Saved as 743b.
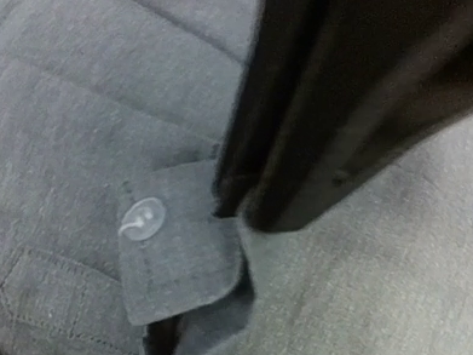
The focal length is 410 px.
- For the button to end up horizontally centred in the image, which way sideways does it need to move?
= right
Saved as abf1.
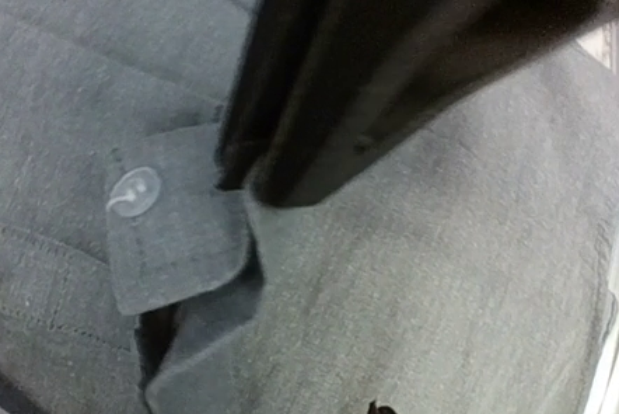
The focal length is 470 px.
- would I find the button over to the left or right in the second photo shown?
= left
